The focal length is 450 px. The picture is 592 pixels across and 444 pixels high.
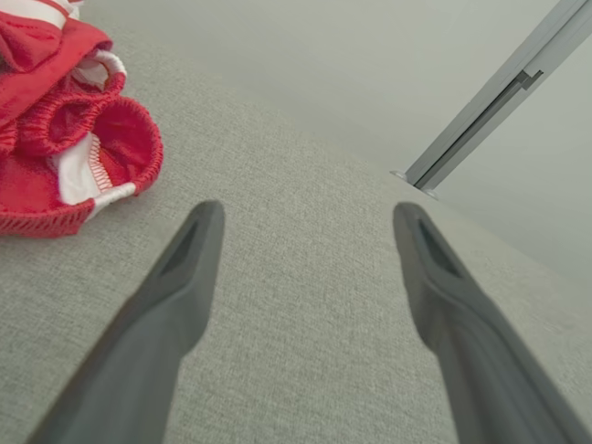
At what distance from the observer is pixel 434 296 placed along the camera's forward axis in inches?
3.04

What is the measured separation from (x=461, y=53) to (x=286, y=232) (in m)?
0.493

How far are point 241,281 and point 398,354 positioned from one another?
4.12 inches

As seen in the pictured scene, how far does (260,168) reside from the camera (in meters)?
0.331

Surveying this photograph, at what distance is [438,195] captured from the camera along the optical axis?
0.791 meters

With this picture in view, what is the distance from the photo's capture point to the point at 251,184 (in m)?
0.311

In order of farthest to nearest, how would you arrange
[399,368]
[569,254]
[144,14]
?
[569,254] > [144,14] > [399,368]

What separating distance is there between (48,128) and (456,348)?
220mm

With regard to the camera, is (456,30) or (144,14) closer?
(456,30)

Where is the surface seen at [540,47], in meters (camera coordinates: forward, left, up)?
(0.610, -0.354, 0.253)

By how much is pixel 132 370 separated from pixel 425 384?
233mm

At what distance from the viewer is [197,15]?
666 millimetres

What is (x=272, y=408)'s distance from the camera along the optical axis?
8.32 inches

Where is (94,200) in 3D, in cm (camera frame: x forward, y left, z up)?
(20.5, 9.1, 1.0)

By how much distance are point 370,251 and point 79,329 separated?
0.647ft

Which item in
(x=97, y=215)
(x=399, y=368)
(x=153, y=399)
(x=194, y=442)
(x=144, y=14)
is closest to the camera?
(x=153, y=399)

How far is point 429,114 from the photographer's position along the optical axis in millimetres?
698

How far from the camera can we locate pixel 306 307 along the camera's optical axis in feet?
0.850

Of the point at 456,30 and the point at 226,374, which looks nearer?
the point at 226,374

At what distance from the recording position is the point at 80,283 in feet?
0.673

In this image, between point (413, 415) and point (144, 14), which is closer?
point (413, 415)

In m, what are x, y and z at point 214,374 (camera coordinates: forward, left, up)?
(0.209, 0.037, -0.068)

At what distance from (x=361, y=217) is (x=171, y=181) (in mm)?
151
